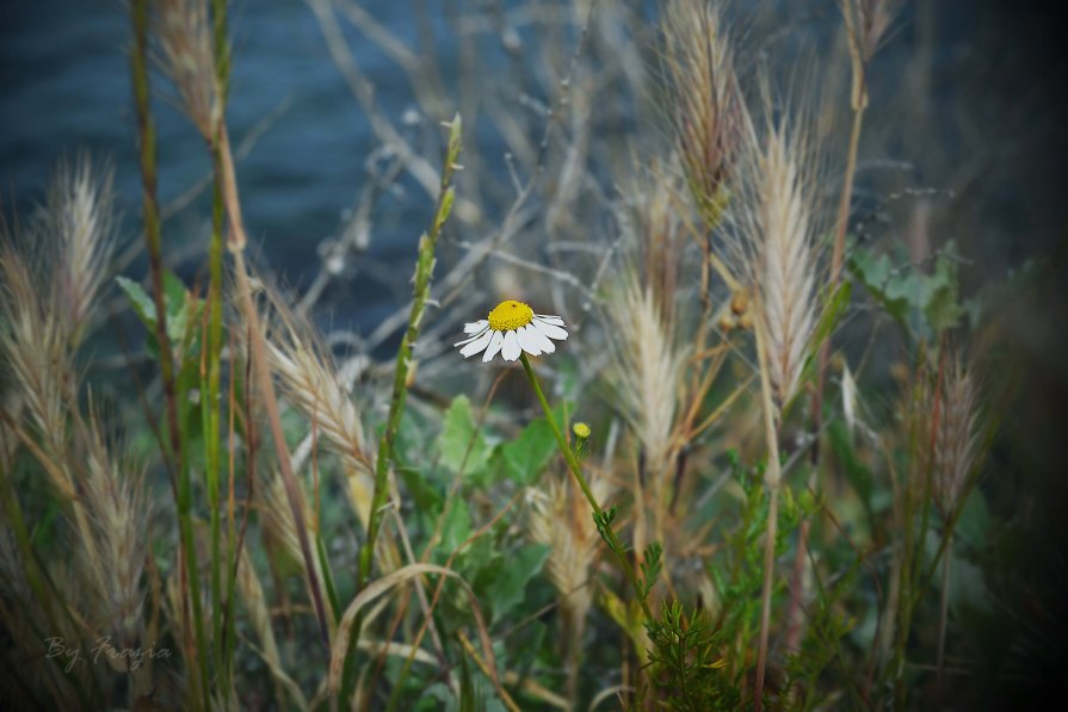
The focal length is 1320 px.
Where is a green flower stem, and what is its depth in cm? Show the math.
Position in the image: (400, 395)
Edges: (338, 700), (457, 113)
Span in pixels = √((457 - 338)² + (700 - 113)²) = 599 px
True span ≈ 13.9 cm
Distance from the camera = focal length × true span / span in pixels = 1320 × 13.9 / 599 = 30.6 cm
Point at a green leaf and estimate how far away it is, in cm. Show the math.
Position in the image: (462, 440)
Edges: (456, 397), (467, 474)
Span in pixels = √((467 - 456)² + (474 - 397)²) = 78 px
True span ≈ 2.4 cm
Distance from the camera = focal length × true span / span in pixels = 1320 × 2.4 / 78 = 40.6 cm
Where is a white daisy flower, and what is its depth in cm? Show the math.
Position in the image: (512, 333)
Edges: (454, 344), (566, 326)
Span in pixels = √((566 - 454)² + (344 - 326)²) = 113 px
True span ≈ 2.5 cm
Distance from the camera = focal length × true span / span in pixels = 1320 × 2.5 / 113 = 29.2 cm
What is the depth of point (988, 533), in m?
0.40
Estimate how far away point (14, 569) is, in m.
0.34
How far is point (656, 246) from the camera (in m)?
0.38
